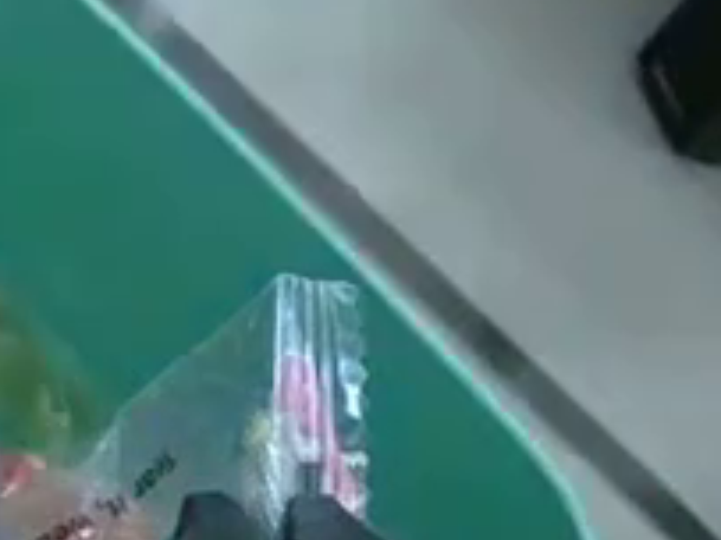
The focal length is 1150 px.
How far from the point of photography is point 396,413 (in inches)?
8.81

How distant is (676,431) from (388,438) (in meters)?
1.660

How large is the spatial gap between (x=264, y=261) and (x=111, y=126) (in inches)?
1.73

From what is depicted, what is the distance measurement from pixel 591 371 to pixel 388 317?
1.616m

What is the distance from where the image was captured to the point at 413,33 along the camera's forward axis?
7.016 ft

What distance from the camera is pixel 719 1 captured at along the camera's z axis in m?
2.218

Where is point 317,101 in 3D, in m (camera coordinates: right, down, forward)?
(-0.075, -0.268, 1.896)

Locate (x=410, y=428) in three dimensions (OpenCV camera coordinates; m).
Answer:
(0.009, 0.030, 0.223)

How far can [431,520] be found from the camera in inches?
8.82

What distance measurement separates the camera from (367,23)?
209.8cm

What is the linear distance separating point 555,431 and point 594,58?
0.960 metres

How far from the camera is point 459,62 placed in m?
2.151

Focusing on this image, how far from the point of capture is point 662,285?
2.017m

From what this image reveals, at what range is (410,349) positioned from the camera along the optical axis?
0.220m

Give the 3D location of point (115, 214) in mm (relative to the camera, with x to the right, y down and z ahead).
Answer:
(-53, -12, 246)

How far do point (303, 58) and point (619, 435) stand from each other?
0.779 metres

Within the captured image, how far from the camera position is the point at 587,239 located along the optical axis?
199.9 centimetres

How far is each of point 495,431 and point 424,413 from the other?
0.014 metres
